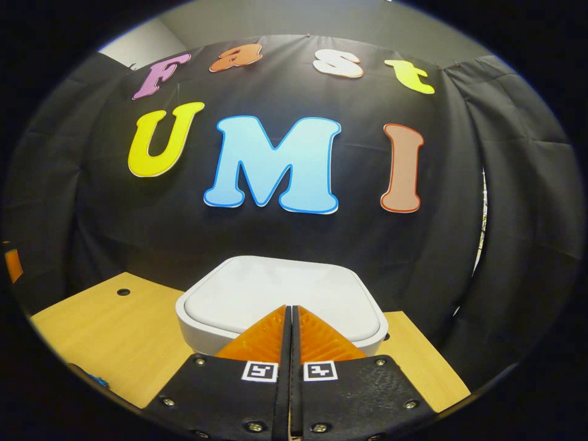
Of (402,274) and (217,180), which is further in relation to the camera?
(402,274)

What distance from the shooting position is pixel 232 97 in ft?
1.55

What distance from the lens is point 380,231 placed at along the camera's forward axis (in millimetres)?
513

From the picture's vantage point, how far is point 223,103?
0.47 metres

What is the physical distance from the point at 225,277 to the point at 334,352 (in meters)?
0.17

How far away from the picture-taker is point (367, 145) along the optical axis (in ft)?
1.54

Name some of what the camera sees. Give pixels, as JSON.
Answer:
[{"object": "desk", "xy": [113, 331]}]

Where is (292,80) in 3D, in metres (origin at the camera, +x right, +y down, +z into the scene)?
(-0.004, -0.506, 0.468)

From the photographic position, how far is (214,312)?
0.456ft

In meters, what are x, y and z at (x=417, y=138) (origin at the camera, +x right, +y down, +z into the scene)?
(0.382, -0.294, 0.466)

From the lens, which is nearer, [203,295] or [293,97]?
[203,295]

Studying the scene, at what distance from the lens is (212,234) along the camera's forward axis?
0.51 m

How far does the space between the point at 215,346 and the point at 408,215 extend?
57.9cm

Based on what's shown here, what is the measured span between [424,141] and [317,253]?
522 millimetres

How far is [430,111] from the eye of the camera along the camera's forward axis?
458 mm

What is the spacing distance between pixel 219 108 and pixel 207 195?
318 millimetres

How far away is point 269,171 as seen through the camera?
46.4cm
